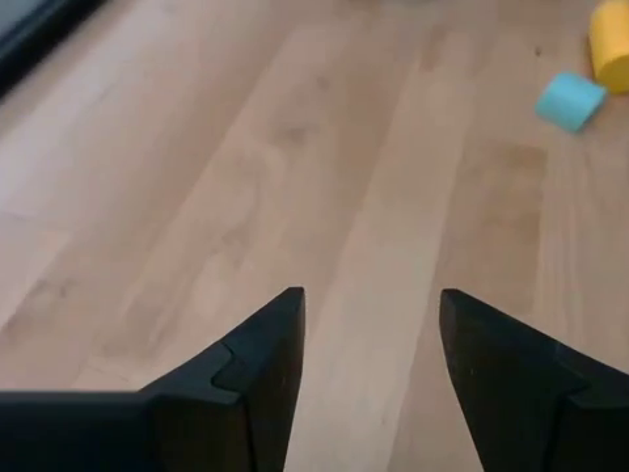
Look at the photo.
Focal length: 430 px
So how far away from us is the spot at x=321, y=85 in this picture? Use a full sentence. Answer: The spot at x=321, y=85 has a depth from the camera of 0.284 m.
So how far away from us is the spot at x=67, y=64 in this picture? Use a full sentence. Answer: The spot at x=67, y=64 has a depth from the camera of 0.308 m.
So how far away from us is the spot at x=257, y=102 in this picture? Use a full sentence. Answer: The spot at x=257, y=102 has a depth from the camera of 0.277 m.
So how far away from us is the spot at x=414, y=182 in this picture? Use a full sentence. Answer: The spot at x=414, y=182 has a depth from the camera of 0.236 m.
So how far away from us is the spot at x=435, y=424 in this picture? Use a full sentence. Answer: The spot at x=435, y=424 has a depth from the camera of 0.170 m.
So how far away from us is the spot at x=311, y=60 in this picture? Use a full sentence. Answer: The spot at x=311, y=60 has a depth from the camera of 0.298 m.
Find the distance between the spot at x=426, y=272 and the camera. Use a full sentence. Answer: Seen from the camera, the spot at x=426, y=272 lies at a depth of 0.207 m.
